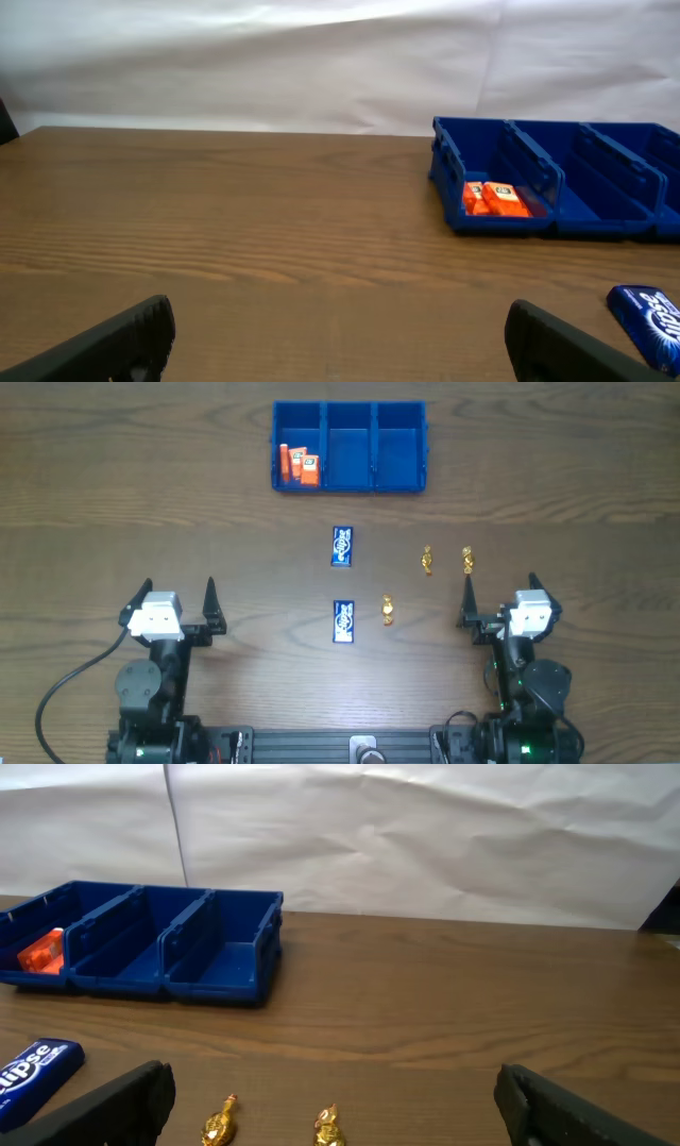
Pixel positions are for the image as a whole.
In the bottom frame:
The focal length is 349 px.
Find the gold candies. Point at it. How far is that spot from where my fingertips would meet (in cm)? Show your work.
Where the fingertips would meet: at (339, 1064), depth ~ 9.9 cm
Gold candies: at (221, 1122), depth ~ 25.0 cm
Ahead = object depth - fingertip depth = 25.0 - 9.9 = 15.1 cm
Right of the fingertips ~ -8.4 cm
Down from the fingertips ~ 8.9 cm
Distance = sqrt(ahead**2 + right**2 + down**2) = sqrt(15.1**2 + (-8.4)**2 + 8.9**2) = 19.4 cm
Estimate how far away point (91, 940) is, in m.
0.374
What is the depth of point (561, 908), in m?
0.606
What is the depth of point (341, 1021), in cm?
37.3
